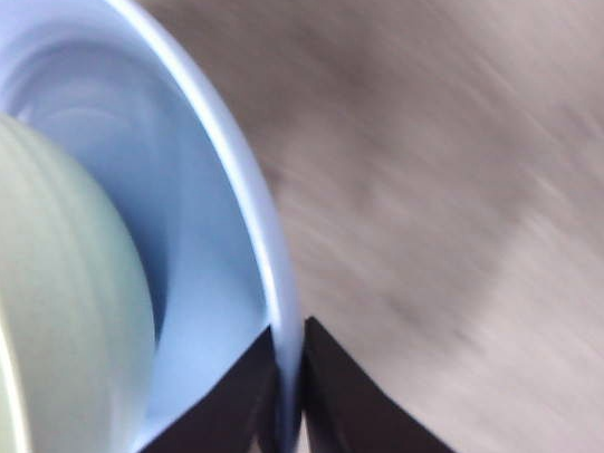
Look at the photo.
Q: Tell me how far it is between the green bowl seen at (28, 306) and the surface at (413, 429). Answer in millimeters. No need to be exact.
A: 69
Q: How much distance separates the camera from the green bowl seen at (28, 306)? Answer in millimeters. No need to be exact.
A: 91
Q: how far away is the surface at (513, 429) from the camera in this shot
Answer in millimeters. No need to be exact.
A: 178
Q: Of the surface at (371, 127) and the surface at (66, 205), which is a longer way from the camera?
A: surface at (371, 127)
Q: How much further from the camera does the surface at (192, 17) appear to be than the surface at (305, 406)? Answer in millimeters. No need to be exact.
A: 107
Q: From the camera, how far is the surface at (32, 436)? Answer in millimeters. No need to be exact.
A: 86
